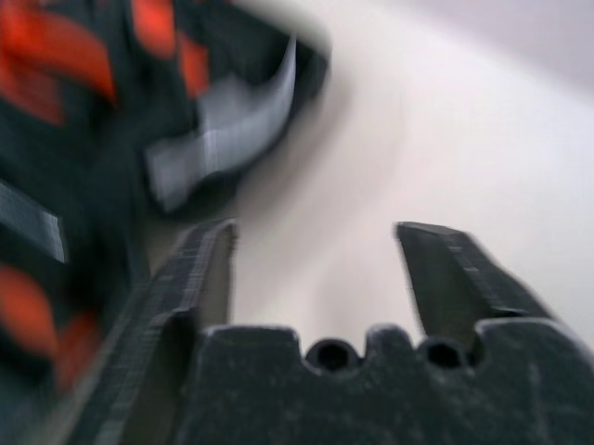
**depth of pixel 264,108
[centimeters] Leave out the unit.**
20

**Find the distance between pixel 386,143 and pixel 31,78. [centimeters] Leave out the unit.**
19

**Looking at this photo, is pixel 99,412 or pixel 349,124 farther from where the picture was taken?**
pixel 349,124

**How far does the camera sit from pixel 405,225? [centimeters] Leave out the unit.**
10

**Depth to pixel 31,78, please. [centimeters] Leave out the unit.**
19

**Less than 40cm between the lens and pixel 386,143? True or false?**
True

